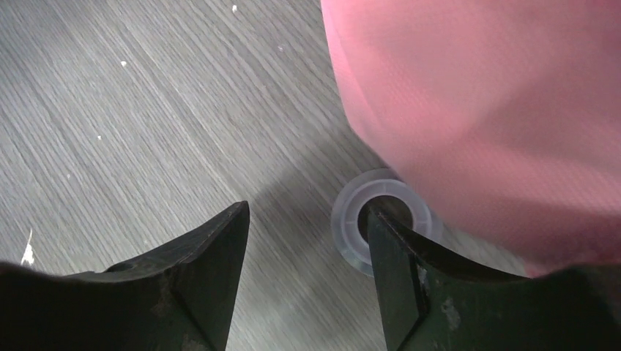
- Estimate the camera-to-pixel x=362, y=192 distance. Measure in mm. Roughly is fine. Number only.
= 153
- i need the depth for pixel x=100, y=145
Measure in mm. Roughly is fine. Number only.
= 183
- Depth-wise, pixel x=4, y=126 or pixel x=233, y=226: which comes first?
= pixel x=233, y=226
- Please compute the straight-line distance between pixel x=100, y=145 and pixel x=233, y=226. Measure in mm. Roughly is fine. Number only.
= 118
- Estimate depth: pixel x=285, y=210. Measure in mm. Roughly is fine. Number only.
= 161
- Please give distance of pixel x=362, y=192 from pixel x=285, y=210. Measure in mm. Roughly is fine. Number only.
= 40
